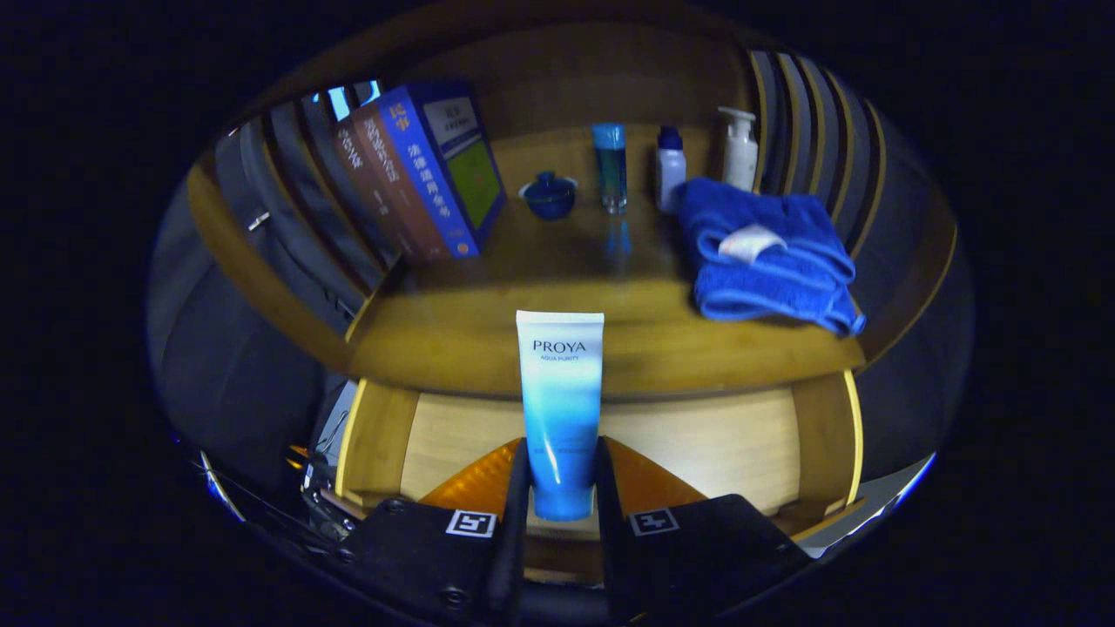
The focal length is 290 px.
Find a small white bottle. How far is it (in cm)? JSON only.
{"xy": [669, 169], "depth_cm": 26.9}
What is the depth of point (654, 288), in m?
0.252
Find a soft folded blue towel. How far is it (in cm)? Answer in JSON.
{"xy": [766, 252], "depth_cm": 17.4}
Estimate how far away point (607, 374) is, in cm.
20.6
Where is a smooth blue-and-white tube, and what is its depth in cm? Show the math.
Position in the image: (561, 409)
Edges: (523, 416), (599, 416)
Apparent size = 599 - 523 = 76 px
True size: about 3.3 cm
Depth = focal length * true size / apparent size = 290 * 3.3 / 76 = 12.6 cm
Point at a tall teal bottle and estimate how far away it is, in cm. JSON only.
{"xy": [611, 165], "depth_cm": 28.4}
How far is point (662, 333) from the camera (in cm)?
22.0
